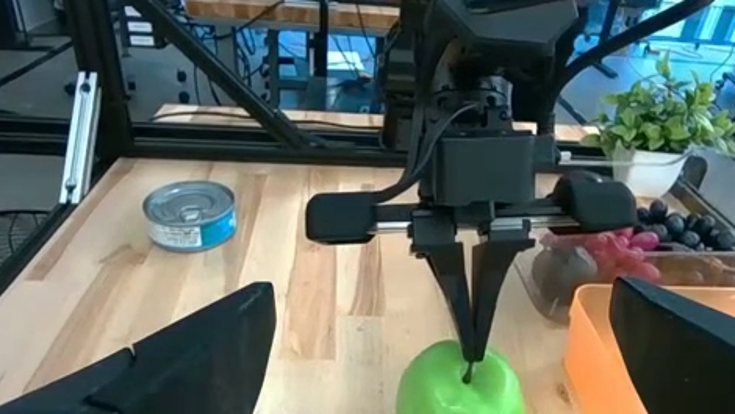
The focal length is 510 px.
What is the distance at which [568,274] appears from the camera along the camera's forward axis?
0.43 metres

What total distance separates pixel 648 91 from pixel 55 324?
25.77 inches

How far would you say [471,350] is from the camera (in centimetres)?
28.9

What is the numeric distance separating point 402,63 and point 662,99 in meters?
0.31

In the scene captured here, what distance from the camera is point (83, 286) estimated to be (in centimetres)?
45.1

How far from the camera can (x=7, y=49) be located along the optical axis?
3496mm

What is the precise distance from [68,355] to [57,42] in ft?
13.63

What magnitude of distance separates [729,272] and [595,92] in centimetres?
374.7

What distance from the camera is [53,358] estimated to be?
38.3 centimetres

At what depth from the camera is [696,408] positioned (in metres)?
0.08

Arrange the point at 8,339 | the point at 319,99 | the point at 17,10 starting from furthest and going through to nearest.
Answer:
the point at 17,10, the point at 319,99, the point at 8,339

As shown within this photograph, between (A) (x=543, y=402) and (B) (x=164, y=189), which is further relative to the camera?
(B) (x=164, y=189)

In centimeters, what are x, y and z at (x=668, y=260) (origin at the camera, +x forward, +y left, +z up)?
(40.1, -25.0, -4.4)

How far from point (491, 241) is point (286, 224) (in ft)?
1.04

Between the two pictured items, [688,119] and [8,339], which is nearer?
[8,339]

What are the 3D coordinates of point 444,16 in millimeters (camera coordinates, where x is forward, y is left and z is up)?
(225, -35, 84)

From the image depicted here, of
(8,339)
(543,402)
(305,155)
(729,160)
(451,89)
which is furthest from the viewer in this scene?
(305,155)

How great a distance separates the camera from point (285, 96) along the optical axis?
2994mm

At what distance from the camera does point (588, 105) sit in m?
3.50

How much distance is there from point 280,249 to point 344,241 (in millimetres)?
236

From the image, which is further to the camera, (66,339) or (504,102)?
(66,339)

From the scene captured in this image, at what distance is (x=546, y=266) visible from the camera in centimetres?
44.5

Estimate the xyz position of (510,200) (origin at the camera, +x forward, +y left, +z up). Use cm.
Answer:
(23.8, -6.8, 0.3)
